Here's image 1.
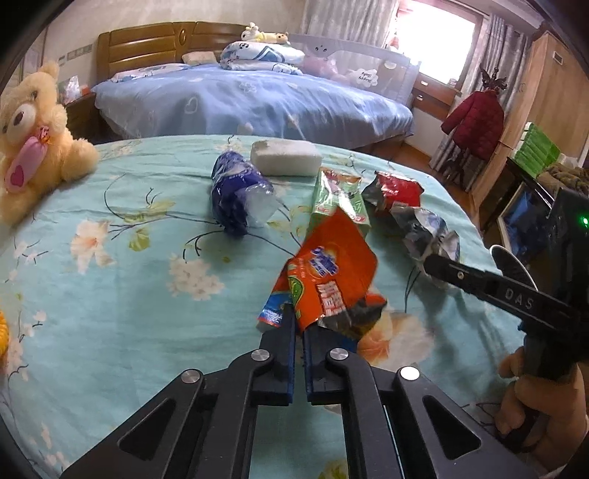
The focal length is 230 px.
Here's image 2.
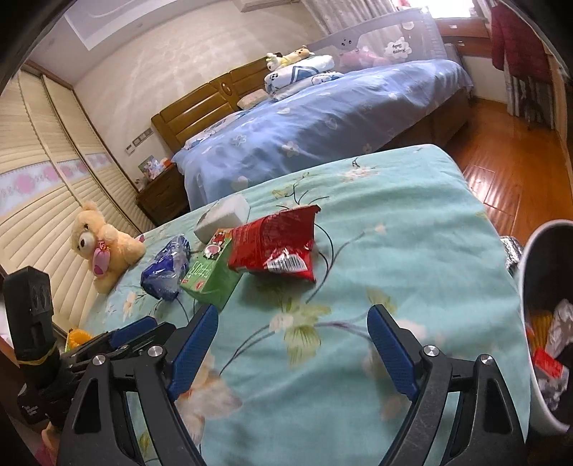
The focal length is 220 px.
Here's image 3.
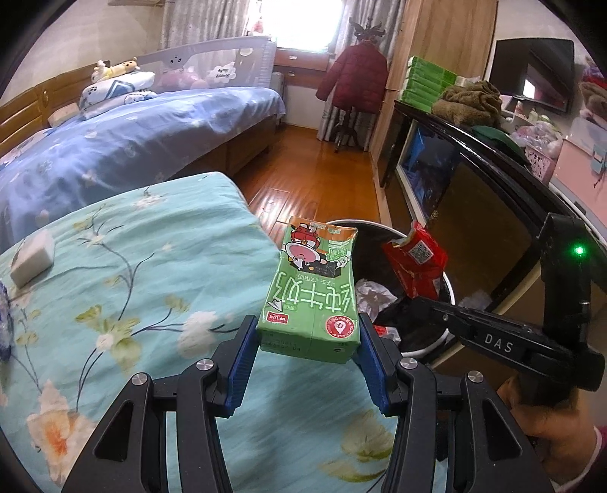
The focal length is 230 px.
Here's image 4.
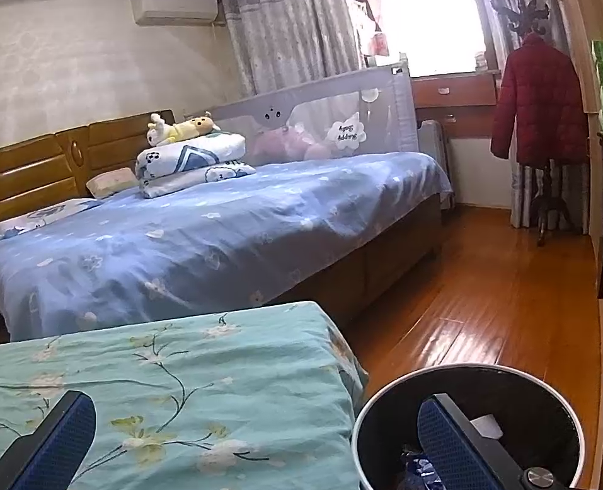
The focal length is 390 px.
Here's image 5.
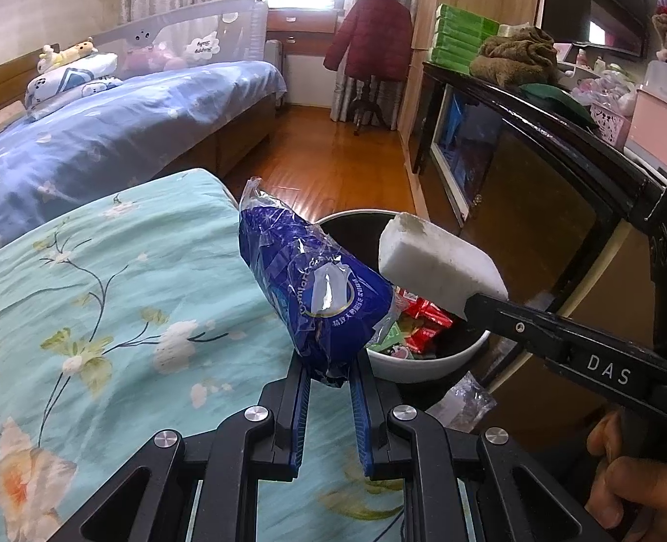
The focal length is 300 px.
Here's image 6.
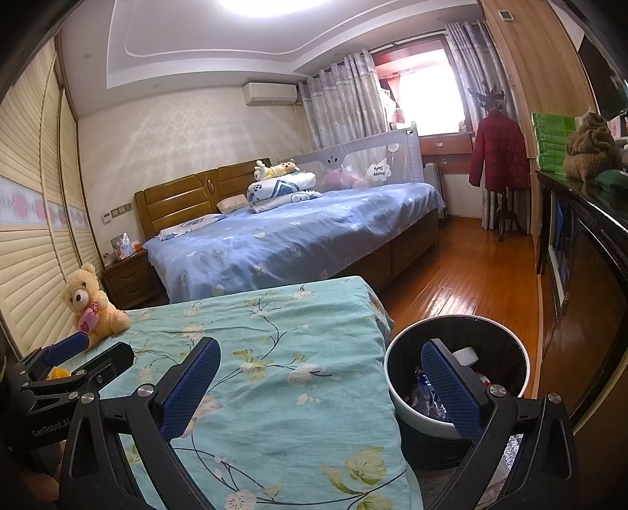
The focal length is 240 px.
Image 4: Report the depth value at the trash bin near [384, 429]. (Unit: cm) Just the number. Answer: 32.6
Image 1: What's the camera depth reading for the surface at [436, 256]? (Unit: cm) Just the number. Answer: 16.4
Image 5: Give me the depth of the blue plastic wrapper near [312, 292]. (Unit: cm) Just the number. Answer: 10.8
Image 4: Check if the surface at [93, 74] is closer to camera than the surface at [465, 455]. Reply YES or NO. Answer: NO
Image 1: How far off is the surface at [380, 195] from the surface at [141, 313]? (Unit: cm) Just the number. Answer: 22.4
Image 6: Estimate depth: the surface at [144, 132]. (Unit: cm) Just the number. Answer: 174.3
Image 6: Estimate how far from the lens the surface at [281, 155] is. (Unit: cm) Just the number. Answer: 294.3
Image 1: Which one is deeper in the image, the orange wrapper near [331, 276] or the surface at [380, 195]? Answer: surface at [380, 195]
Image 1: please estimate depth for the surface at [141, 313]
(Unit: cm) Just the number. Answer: 12.5
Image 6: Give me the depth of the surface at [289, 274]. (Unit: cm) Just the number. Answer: 78.0
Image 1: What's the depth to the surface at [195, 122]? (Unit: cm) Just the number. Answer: 34.2
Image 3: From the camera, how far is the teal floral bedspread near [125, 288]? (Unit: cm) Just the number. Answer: 16.7
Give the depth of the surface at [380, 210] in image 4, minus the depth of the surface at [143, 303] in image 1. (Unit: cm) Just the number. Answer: 117.9
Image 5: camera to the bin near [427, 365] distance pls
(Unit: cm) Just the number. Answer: 19.9
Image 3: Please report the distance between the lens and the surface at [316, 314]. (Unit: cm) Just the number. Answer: 11.0
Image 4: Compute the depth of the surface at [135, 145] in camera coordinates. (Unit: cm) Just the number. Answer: 260.7
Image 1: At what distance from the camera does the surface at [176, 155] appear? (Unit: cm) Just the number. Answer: 26.4
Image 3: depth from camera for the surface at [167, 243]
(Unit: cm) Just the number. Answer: 21.3
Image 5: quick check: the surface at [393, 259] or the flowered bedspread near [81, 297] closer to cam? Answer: surface at [393, 259]
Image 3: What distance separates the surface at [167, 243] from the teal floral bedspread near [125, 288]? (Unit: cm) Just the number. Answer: 6.6
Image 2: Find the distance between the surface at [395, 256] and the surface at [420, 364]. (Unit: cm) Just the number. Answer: 10.2
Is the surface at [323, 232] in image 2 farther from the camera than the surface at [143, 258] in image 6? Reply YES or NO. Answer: NO
